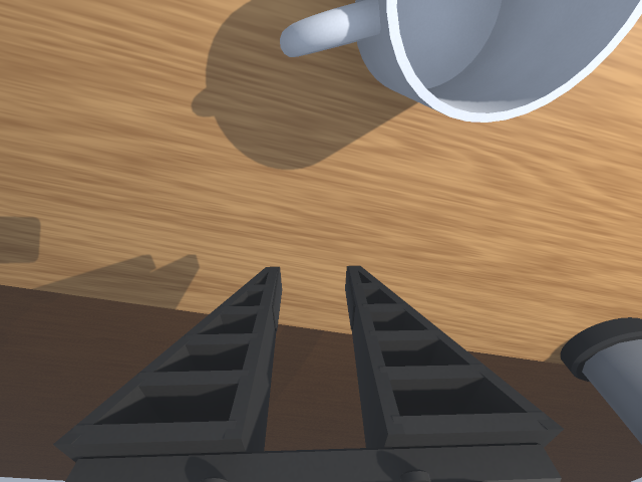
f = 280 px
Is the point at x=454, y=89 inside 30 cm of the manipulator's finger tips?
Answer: Yes
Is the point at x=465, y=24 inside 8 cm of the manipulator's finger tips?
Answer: No
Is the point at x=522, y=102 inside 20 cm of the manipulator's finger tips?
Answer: Yes
